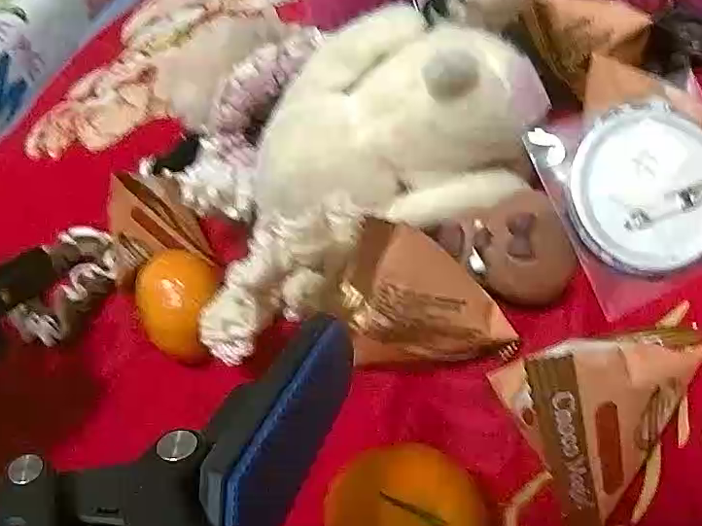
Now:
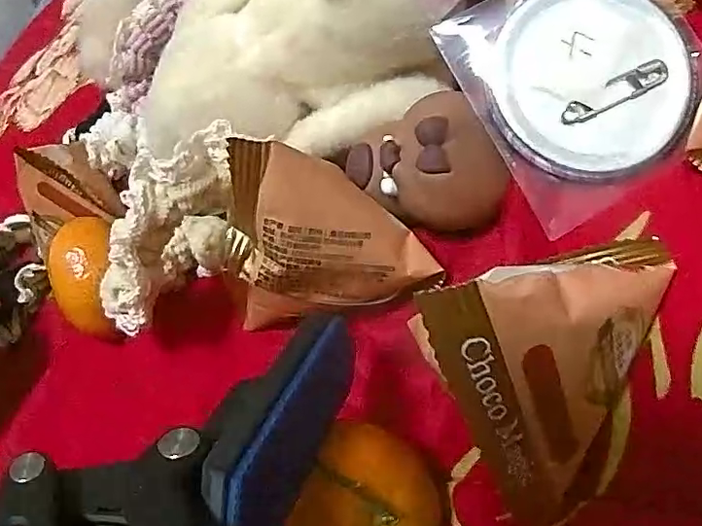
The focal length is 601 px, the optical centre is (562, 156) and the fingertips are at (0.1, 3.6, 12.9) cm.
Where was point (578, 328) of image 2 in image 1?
[637, 390]
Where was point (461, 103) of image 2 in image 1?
[544, 202]
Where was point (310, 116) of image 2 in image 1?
[407, 194]
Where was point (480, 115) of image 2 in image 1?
[560, 213]
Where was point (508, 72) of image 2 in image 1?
[585, 180]
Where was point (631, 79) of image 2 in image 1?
[683, 195]
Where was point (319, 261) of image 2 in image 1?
[422, 320]
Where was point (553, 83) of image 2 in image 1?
[622, 193]
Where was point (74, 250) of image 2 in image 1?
[171, 279]
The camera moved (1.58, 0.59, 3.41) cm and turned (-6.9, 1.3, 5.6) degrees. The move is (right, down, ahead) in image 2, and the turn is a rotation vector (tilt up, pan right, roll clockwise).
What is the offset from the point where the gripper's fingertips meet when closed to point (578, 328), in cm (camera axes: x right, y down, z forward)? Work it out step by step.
Same point in image 1: (637, 390)
Lens distortion: too large to triangulate
Depth ≈ 9.8 cm
Right of the camera = (x - centre x) * depth / focal length = (578 - 562) * 9.8 / 601 = 0.3 cm
Down from the camera = (y - centre y) * depth / focal length = (328 - 156) * 9.8 / 601 = 2.8 cm
From the fingertips = (right, down, depth) - fingertips = (0.3, 2.8, 9.8) - (0.1, 3.6, 12.9) = (0.2, -0.8, -3.1) cm
Between the fingers? maybe
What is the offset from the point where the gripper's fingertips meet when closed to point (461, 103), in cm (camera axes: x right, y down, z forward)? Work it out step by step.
Same point in image 1: (544, 202)
Lens distortion: small
With the camera's turn undone = (544, 202) rotated by (6.9, -1.3, -5.6) degrees = (531, 132)
Shift in x = 531 - 461 = 70 px
Pixels from centre = 531 - 562 = -31 px
Depth = (focal length * move right - pixels from centre * move ahead) / shift = (601 * 1.58 - (-31) * 3.41) / 70 = (949.58 - (-105.71)) / 70 = 1055.29 / 70 = 15.1 cm
Right of the camera = (x - centre x) * depth / focal length = (461 - 562) * 15.1 / 601 = -2.5 cm
Down from the camera = (y - centre y) * depth / focal length = (103 - 156) * 15.1 / 601 = -1.3 cm
From the fingertips = (right, down, depth) - fingertips = (-2.5, -1.3, 15.1) - (0.1, 3.6, 12.9) = (-2.6, -4.9, 2.2) cm
Between the fingers? no
